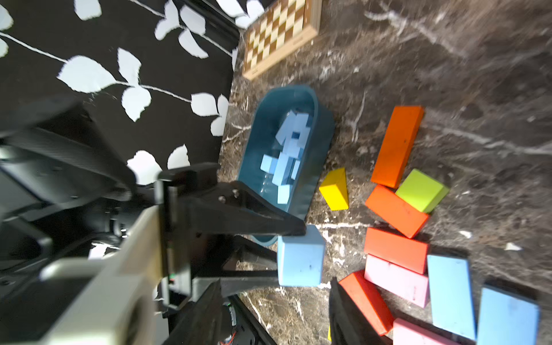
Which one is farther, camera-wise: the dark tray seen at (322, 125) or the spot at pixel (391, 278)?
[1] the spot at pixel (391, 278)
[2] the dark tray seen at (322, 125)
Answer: [2]
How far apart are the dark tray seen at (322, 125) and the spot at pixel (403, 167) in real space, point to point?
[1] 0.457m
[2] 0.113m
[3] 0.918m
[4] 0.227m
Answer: [2]
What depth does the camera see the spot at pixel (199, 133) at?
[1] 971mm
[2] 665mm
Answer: [2]
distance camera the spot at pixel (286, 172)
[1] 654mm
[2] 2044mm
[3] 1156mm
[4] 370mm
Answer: [4]
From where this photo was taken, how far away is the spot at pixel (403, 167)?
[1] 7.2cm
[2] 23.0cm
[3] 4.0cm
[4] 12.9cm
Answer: [2]
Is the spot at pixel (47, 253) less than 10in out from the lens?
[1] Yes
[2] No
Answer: [1]
